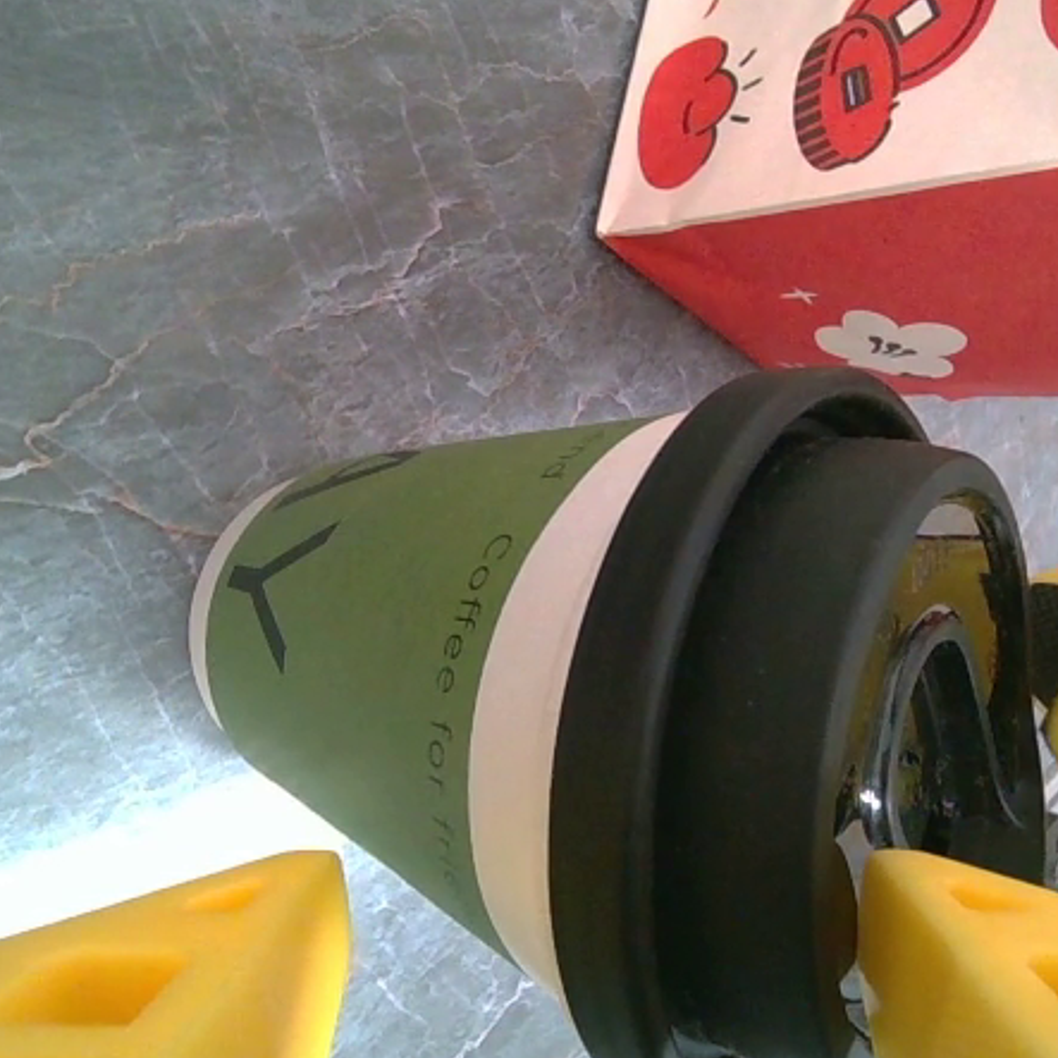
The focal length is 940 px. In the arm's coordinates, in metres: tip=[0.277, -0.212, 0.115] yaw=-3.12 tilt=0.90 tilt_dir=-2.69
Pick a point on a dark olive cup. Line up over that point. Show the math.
Dark olive cup: pixel (407, 665)
Spot straight below the gripper: (597, 894)
Gap right in the image ≈ -0.005 m
Gap up in the image ≈ 0.021 m
Image right, in the arm's axes = (cos(yaw), sin(yaw)) = (cos(-3.12), sin(-3.12)) = (-1.000, -0.022)
Image up, in the arm's axes = (-sin(yaw), cos(yaw)) = (0.022, -1.000)
Move = gap right × image right + gap up × image up = -0.005 × (-1.000, -0.022) + 0.021 × (0.022, -1.000) = (0.005, -0.021) m
New position = tip + move = (0.277, -0.212) + (0.005, -0.021) = (0.282, -0.233) m
Length of the move = √(0.005² + (-0.021)²) = 0.022 m
Lined up before moving (within 0.02 m)? 0.022 ≥ 0.02, so no
